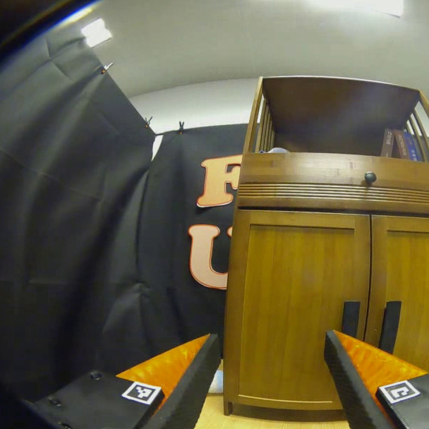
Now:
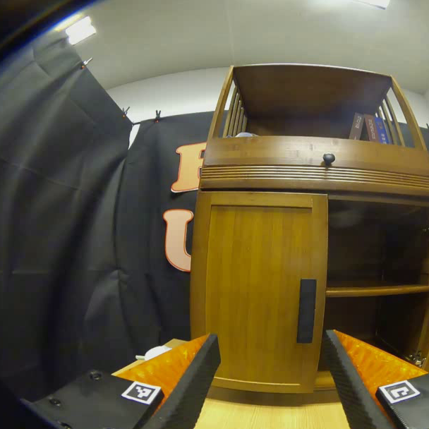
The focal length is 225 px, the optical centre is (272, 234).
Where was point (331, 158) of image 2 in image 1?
[373, 177]
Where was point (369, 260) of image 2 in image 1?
hidden
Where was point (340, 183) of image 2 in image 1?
[380, 203]
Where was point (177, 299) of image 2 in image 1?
[200, 315]
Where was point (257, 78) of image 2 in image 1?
[287, 91]
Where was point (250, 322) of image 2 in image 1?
[288, 344]
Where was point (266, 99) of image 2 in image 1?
[295, 112]
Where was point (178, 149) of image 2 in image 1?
[203, 163]
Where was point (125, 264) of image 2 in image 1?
[147, 277]
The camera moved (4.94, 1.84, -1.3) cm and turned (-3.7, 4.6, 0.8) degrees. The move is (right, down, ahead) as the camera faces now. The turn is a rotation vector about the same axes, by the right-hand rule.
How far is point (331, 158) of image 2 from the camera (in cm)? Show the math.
Match in image 1: (373, 177)
Lens distortion: too large to triangulate
Depth by eye ≈ 45.8 cm
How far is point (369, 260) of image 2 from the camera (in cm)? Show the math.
Match in image 1: hidden, so can't triangulate
Depth by eye ≈ 78.8 cm
